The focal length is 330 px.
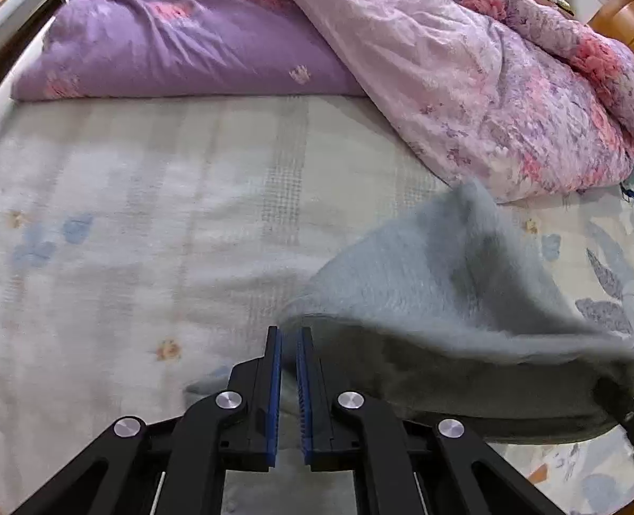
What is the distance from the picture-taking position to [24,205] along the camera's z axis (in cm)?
42.8

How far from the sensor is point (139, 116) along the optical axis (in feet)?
1.673

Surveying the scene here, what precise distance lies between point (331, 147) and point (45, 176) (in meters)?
0.548

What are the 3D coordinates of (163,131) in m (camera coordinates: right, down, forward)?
(-0.268, -0.226, 0.503)

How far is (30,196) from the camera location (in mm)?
435

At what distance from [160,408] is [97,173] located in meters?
0.408

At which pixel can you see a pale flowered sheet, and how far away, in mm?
[118,242], 432 mm

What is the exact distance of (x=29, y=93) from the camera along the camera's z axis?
438mm

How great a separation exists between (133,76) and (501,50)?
0.677 metres

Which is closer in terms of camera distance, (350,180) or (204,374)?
(204,374)

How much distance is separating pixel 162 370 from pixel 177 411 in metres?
0.059

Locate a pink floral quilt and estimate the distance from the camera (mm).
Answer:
(473, 88), 442 mm

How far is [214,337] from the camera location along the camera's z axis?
1.320ft

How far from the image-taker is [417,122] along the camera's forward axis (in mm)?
460

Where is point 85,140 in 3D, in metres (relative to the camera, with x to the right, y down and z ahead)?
(-0.443, -0.230, 0.485)

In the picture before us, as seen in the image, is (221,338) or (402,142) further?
(402,142)

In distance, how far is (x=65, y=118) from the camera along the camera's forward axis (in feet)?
1.611

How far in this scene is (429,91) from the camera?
1.458 feet

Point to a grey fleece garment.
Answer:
(447, 278)

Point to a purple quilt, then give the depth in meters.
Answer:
(181, 45), 0.470 meters
